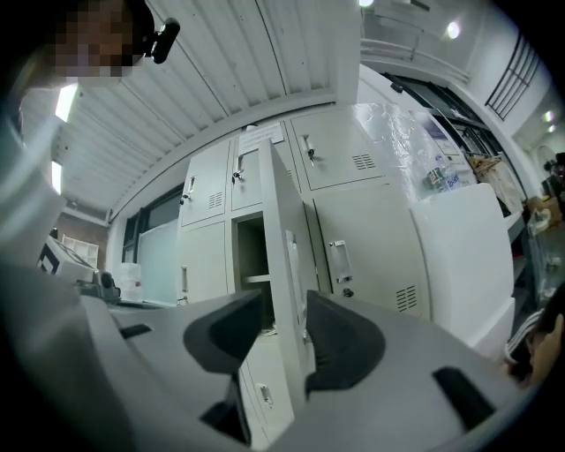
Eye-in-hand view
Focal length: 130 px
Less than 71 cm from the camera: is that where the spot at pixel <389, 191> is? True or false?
True.
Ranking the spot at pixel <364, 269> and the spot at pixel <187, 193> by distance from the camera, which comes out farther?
spot at pixel <187, 193>
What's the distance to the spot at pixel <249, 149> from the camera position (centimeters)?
54
